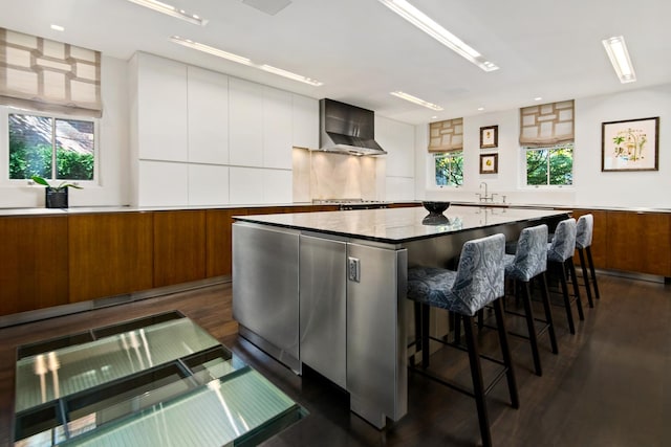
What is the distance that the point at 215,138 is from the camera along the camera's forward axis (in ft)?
15.0

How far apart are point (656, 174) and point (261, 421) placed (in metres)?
6.18

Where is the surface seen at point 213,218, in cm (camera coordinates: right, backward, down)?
(-144, -412, -6)

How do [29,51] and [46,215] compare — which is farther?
[29,51]

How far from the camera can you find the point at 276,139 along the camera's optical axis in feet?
17.4

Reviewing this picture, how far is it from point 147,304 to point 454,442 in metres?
3.13

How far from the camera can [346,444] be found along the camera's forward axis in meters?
1.52

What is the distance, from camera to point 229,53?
3977mm

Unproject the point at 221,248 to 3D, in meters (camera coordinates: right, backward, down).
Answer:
(-1.38, -4.23, 0.30)

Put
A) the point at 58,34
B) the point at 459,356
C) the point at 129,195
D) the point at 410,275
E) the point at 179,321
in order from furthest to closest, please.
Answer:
the point at 129,195
the point at 58,34
the point at 179,321
the point at 459,356
the point at 410,275

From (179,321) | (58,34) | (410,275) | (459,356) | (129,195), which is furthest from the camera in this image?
(129,195)

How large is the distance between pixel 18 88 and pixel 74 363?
9.86 feet

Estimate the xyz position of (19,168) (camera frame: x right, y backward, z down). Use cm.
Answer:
(-329, -364, -58)

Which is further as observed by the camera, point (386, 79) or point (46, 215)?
point (386, 79)

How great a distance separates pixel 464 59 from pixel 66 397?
15.2 feet

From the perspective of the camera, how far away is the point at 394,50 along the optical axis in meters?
3.85

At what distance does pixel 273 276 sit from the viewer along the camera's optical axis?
2.29 metres

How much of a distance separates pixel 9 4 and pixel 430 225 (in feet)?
12.9

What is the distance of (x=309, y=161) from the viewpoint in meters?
6.05

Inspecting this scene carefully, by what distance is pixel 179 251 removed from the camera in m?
3.86

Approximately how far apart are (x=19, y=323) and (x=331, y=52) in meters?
3.94

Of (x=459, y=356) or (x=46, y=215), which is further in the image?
(x=46, y=215)

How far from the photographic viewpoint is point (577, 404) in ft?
5.91
